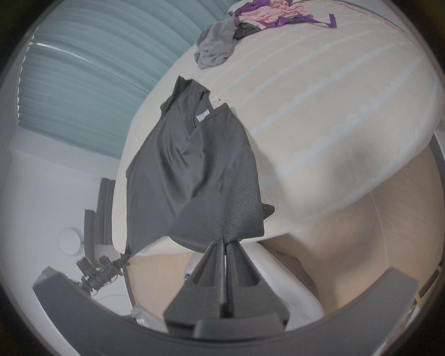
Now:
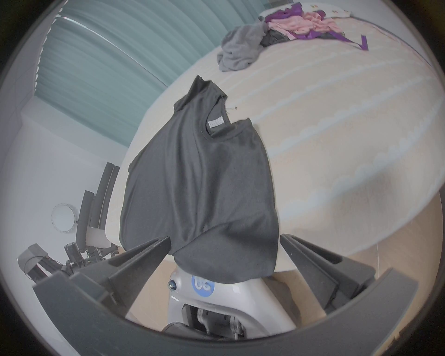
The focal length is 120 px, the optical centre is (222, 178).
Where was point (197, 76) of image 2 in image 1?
[179, 77]
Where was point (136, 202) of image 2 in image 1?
[139, 205]
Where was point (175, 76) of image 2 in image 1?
[155, 81]
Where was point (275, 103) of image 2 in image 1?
[253, 90]
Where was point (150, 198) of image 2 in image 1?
[152, 197]
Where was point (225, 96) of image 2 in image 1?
[208, 92]
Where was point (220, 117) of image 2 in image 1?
[207, 110]
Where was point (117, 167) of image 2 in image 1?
[113, 181]
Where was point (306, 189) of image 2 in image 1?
[289, 155]
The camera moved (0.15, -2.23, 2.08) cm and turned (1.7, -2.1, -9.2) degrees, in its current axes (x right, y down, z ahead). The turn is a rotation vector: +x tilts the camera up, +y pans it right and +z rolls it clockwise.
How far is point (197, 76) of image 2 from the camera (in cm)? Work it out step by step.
Same point in image 1: (179, 77)
Lens distortion: too large to triangulate
Depth ≈ 31.7 cm
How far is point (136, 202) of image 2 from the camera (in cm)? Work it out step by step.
Same point in image 1: (139, 205)
Lens distortion: too large to triangulate
Depth ≈ 34.7 cm
